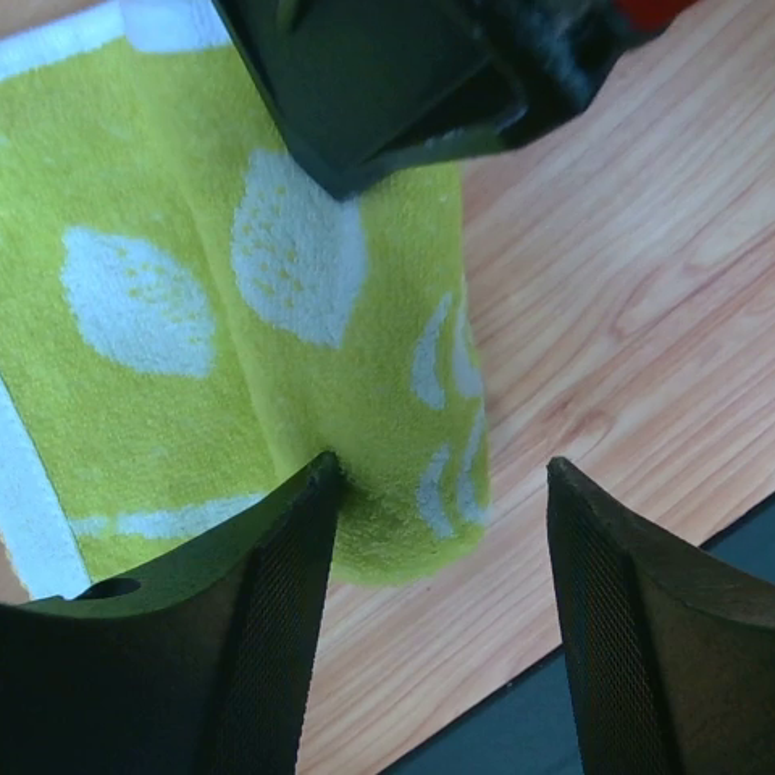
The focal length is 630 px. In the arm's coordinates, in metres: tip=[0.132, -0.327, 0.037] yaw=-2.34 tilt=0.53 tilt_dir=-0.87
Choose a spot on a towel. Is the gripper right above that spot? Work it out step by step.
Towel: pixel (162, 305)
Spot straight below the gripper: (442, 478)
Gap right in the image ≈ -0.063 m
Gap up in the image ≈ 0.041 m
Image right, in the arm's axes = (cos(yaw), sin(yaw)) = (cos(-2.34), sin(-2.34)) = (-0.696, -0.718)
Image up, in the arm's axes = (-sin(yaw), cos(yaw)) = (0.718, -0.696)
Move = gap right × image right + gap up × image up = -0.063 × (-0.696, -0.718) + 0.041 × (0.718, -0.696) = (0.073, 0.017) m
Goal = tip + move = (0.132, -0.327) + (0.073, 0.017) = (0.205, -0.310) m
Distance to move = √(0.073² + 0.017²) = 0.075 m
Lined up (within 0.02 m)? 0.075 ≥ 0.02, so no
